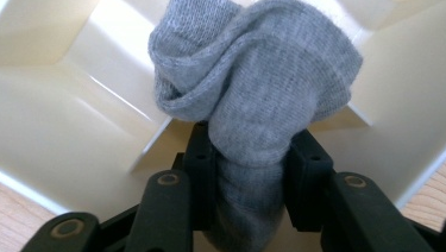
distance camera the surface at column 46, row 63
Around 11.5 centimetres.
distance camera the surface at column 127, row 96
Around 12.9 centimetres.
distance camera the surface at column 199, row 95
Around 7.3 centimetres.
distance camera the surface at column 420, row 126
Around 7.2 centimetres.
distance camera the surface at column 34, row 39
Around 9.8 centimetres.
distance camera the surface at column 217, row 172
Around 8.3 centimetres.
